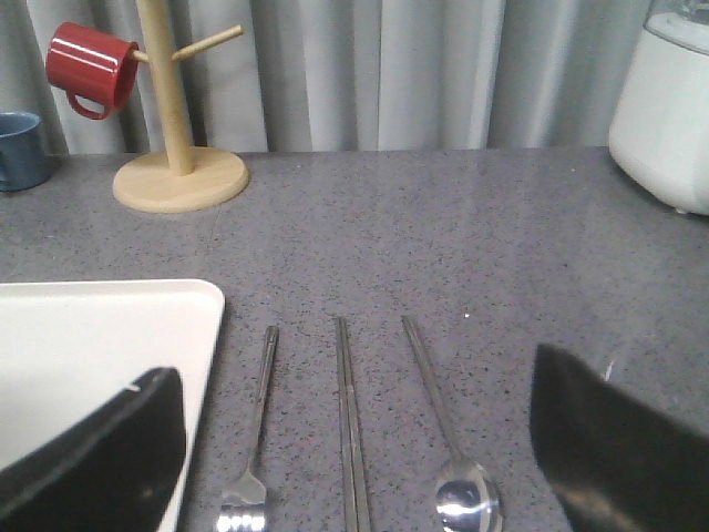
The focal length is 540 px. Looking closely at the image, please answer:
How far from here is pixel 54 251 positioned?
0.513 m

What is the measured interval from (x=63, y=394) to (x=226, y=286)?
0.148 metres

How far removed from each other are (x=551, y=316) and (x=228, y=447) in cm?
26.9

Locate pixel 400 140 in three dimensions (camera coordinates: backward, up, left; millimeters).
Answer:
(-708, 147, -64)

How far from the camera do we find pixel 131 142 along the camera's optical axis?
71.3cm

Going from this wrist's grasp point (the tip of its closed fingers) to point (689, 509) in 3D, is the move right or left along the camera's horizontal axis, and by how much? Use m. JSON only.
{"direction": "right", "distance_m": 0.037}

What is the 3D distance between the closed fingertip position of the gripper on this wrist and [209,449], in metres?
0.256

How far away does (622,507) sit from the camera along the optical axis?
0.082 meters

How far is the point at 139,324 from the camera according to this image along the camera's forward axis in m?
0.429

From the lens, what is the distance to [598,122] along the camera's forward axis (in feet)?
2.354

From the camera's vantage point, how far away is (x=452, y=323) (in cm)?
43.6

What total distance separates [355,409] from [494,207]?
1.029 ft

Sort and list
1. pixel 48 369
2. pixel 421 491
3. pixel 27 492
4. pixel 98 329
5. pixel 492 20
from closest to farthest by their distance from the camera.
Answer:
1. pixel 27 492
2. pixel 421 491
3. pixel 48 369
4. pixel 98 329
5. pixel 492 20

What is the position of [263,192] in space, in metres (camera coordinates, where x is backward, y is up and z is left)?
(-0.618, 0.069, 0.100)

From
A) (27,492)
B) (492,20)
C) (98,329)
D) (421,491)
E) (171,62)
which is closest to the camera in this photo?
(27,492)

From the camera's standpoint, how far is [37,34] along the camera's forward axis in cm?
61.4

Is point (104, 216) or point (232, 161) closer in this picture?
point (104, 216)

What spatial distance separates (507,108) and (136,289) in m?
0.505

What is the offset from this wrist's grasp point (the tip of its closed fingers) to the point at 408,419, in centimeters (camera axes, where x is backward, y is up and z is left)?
(-24.2, -7.7, -3.4)

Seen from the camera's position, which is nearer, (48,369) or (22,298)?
(48,369)

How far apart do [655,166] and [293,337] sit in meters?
0.413

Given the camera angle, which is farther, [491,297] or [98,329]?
[491,297]

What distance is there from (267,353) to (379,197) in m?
0.262

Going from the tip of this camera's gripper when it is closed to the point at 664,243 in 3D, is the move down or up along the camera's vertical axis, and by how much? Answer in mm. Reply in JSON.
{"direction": "up", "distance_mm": 42}

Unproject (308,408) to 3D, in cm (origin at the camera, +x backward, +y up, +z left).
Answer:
(-36.5, -10.3, 2.9)

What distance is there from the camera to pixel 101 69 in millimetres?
529

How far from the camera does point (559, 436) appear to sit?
0.103 m
